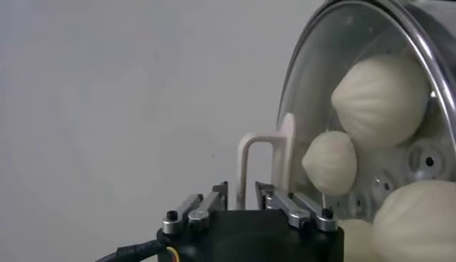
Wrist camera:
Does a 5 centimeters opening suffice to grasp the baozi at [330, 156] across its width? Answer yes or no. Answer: No.
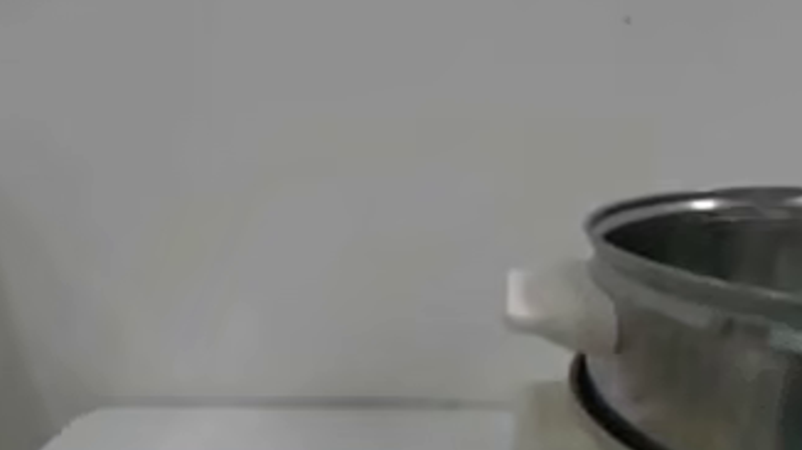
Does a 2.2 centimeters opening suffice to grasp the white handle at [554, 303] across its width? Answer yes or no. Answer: No.
